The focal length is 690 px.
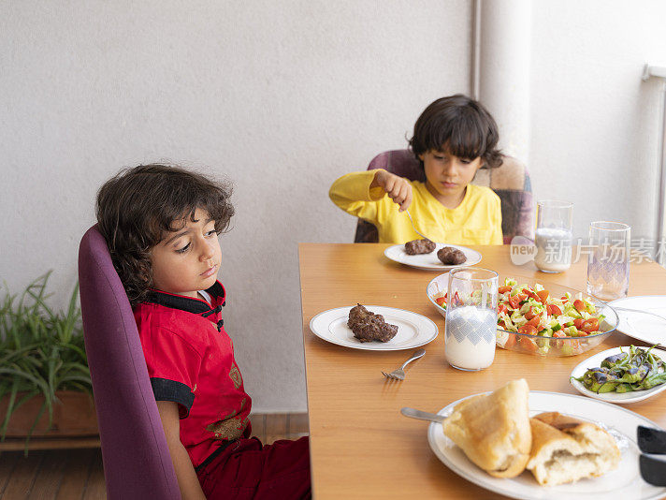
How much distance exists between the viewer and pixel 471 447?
2.49 ft

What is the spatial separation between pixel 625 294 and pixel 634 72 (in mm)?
1589

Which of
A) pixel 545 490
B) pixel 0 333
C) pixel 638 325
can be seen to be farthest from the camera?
pixel 0 333

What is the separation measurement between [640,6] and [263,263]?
173cm

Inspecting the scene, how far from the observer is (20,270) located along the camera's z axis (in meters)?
2.51

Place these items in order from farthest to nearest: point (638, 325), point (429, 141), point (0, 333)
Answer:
1. point (0, 333)
2. point (429, 141)
3. point (638, 325)

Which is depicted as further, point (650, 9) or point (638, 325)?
point (650, 9)

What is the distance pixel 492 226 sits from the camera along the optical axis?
2202mm

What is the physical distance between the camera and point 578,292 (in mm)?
1318

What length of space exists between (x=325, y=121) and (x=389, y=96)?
0.25 m

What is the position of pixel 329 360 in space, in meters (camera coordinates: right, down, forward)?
(-0.01, 0.18, 1.12)

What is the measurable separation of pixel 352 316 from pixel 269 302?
1497 millimetres

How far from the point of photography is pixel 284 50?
247 cm

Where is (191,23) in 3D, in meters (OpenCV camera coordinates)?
(-0.50, -0.79, 2.41)

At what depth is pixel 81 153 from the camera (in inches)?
96.7

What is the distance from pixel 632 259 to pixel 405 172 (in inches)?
31.0

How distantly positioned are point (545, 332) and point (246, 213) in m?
1.60

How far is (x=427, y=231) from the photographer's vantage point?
213 centimetres

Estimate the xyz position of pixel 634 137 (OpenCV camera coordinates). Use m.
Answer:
(1.20, -0.45, 2.72)

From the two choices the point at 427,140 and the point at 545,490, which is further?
the point at 427,140

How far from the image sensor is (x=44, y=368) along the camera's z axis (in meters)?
2.27

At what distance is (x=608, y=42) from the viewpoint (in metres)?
2.62
